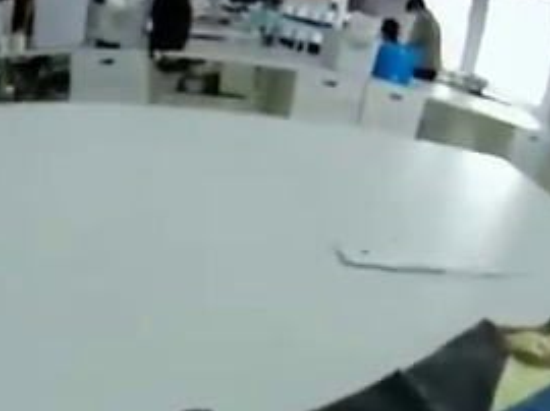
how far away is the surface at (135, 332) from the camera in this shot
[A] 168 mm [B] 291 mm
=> B
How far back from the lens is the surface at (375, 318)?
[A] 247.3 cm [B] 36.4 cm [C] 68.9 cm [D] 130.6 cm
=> B
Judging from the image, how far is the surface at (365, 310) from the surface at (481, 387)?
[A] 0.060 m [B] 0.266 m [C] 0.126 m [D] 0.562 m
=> C
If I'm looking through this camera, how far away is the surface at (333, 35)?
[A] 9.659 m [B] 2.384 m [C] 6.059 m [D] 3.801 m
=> B
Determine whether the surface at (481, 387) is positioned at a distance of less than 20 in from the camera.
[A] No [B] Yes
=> B
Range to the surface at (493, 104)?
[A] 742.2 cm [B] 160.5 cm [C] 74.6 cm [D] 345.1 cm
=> D
